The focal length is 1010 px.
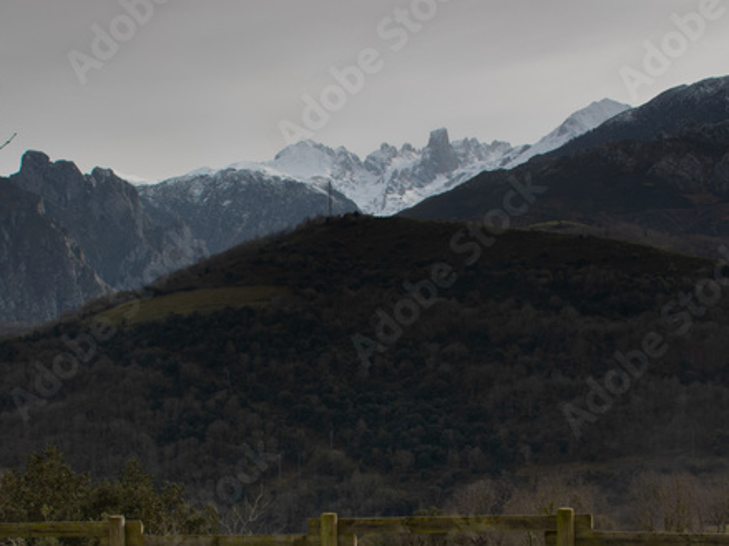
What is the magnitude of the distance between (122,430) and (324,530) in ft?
210

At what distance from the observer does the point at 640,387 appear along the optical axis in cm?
8050

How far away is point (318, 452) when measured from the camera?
71771mm

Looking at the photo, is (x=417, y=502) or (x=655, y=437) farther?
(x=655, y=437)

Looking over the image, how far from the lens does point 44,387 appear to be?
76.3 m

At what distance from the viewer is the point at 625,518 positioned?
191ft

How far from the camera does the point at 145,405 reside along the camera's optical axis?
7371cm

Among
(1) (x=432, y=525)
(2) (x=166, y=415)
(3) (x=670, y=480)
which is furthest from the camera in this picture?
(2) (x=166, y=415)

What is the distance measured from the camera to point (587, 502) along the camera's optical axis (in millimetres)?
58561

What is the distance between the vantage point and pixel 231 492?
59.5m

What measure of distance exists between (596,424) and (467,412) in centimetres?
959

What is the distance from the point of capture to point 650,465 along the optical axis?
71.0m

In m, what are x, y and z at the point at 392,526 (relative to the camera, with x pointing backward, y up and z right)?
(-8.36, -2.13, 0.23)

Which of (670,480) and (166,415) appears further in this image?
(166,415)

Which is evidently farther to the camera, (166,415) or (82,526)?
(166,415)

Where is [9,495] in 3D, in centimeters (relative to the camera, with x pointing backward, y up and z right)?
(-2618, -604, -965)

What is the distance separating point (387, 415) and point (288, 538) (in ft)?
234

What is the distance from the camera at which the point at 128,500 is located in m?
24.1

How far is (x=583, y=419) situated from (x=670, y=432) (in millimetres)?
6115

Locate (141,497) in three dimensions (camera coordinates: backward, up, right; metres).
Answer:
(-24.29, -5.58, -5.53)

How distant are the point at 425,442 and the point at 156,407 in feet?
66.5

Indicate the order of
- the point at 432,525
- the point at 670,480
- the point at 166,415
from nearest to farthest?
the point at 432,525 < the point at 670,480 < the point at 166,415

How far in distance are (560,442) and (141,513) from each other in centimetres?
5491
